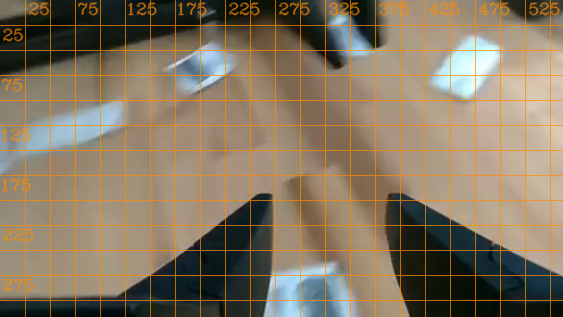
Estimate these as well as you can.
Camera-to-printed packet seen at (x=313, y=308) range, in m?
0.252

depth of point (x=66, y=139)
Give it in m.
0.343

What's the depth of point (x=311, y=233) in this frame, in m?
0.281

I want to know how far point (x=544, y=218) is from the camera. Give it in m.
0.275

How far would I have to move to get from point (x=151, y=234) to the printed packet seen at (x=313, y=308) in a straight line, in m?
0.124

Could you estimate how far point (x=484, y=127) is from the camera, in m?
0.326

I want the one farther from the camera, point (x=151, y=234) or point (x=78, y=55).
point (x=78, y=55)

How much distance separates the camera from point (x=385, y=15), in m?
0.422

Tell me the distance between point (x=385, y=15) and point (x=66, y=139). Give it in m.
0.333

